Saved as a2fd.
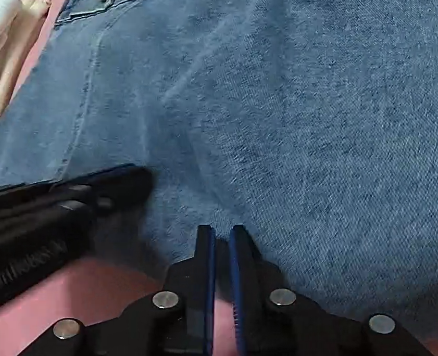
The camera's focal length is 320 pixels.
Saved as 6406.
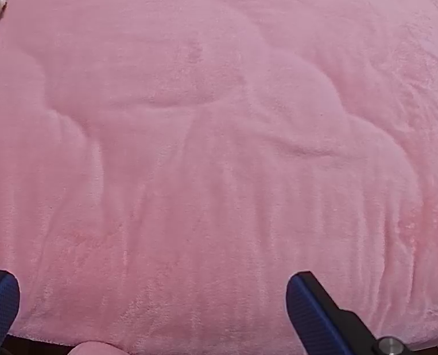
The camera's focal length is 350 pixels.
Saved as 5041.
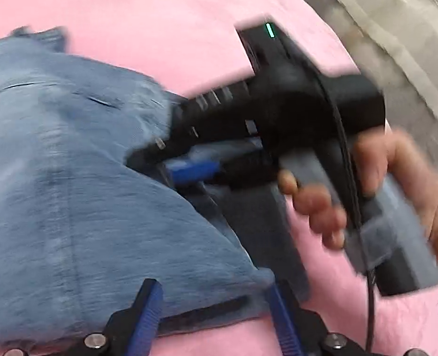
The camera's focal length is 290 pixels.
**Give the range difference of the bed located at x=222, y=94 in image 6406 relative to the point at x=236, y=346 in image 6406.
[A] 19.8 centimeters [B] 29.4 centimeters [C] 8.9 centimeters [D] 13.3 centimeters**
D

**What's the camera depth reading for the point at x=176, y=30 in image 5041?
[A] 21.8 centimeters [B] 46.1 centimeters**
B

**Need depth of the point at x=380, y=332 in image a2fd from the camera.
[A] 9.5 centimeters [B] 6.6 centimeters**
B

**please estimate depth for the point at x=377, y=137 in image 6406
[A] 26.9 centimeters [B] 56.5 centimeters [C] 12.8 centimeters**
B

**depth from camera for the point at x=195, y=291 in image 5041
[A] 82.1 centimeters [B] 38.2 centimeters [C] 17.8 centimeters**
C

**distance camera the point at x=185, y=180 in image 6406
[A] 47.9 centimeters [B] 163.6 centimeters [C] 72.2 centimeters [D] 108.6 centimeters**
A

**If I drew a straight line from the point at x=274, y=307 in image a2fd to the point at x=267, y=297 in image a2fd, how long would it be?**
0.5 centimeters

